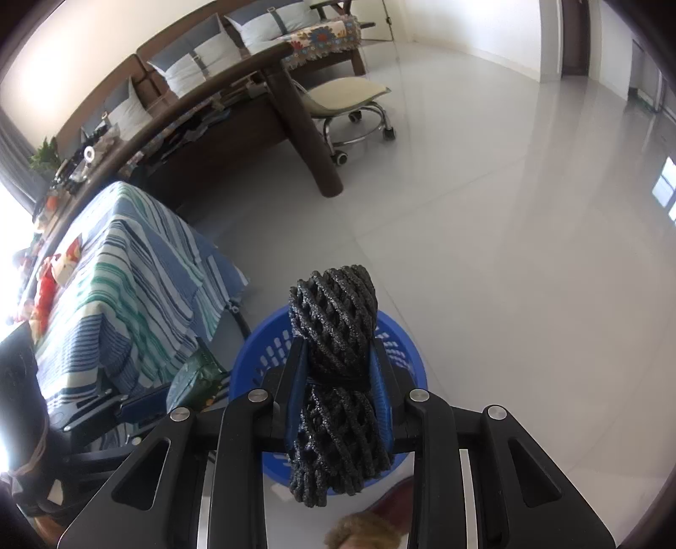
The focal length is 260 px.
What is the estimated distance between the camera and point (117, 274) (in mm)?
214

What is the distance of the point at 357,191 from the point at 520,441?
78.8 cm

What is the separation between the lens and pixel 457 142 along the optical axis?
2.554 feet

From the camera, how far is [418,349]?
518mm

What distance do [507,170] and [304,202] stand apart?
0.688 m

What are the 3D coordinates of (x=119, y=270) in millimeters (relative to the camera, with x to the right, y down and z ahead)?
(-241, -10, 218)

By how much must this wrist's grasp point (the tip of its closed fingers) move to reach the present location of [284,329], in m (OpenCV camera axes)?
(-0.075, 0.036, 0.243)

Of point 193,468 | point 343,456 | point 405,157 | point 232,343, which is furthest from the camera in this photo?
point 405,157

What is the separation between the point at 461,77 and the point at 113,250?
1.752 meters

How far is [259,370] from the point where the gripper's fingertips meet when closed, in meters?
0.277

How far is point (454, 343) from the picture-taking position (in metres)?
0.501

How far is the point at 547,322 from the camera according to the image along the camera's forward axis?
449mm

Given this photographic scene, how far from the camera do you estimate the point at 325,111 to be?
0.652 meters

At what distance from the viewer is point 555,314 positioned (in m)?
0.448

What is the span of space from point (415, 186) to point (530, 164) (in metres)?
0.468

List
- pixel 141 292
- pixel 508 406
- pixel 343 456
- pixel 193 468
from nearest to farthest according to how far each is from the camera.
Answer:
pixel 193 468, pixel 343 456, pixel 141 292, pixel 508 406

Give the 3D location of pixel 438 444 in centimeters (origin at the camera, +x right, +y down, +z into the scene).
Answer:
(2.6, 4.2, 5.3)

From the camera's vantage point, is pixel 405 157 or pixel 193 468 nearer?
pixel 193 468

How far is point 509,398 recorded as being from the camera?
0.410m

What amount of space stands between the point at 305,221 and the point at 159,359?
1.884ft

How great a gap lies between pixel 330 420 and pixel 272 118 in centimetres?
95.5

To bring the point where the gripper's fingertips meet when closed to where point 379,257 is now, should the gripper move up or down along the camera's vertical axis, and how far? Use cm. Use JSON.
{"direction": "up", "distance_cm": 9.2}

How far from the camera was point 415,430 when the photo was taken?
63mm

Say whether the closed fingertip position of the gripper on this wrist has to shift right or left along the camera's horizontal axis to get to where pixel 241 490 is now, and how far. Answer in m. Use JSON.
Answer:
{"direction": "left", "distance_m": 0.022}

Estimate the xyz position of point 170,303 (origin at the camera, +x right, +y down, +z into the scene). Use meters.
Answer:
(-0.237, 0.035, 0.324)

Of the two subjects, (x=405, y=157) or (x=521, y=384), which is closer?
(x=521, y=384)

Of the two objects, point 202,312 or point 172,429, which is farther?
point 202,312
